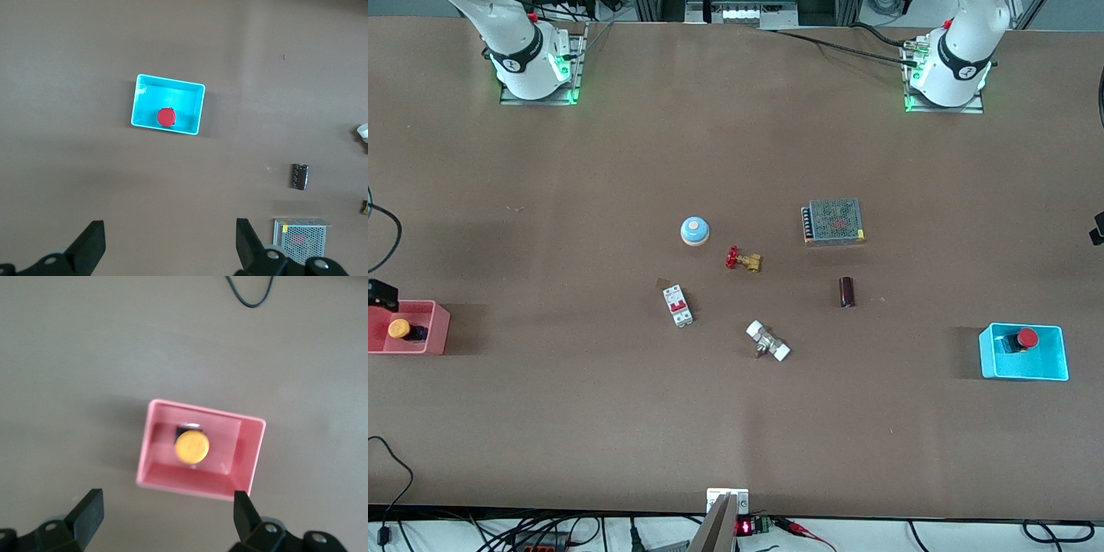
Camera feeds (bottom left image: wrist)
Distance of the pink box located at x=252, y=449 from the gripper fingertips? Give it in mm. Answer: 164 mm.
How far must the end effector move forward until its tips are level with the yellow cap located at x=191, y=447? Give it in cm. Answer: 9.7 cm.
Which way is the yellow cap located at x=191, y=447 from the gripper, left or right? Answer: Right.
